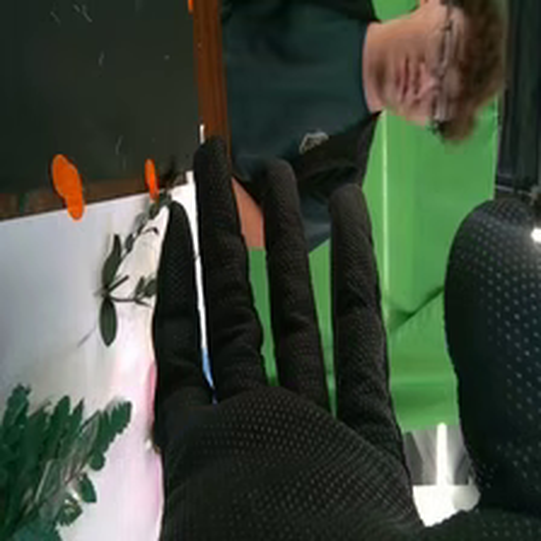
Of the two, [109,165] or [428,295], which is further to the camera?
[428,295]

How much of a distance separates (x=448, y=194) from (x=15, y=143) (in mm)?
1514

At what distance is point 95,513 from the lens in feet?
0.535

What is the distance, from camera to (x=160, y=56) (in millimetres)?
251

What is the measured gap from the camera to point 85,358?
16.0cm

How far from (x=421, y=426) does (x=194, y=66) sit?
1.488 metres

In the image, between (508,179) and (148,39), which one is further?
(508,179)

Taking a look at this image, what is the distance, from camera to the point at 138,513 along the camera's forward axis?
0.663 ft

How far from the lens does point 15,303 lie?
0.124 meters

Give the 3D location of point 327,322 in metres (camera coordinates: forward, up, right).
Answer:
(1.388, -0.154, 0.275)

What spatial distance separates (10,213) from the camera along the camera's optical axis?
12.3 cm

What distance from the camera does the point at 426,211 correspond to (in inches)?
51.49

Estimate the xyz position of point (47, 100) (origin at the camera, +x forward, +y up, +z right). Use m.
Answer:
(0.141, 0.049, -0.118)

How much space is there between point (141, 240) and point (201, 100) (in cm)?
17.0

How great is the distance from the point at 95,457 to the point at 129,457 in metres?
0.035

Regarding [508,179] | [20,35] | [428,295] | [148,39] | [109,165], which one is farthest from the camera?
[508,179]

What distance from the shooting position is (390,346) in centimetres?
137.3

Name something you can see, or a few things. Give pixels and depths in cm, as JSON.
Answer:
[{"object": "leafy sprig", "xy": [112, 288], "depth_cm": 18.2}]
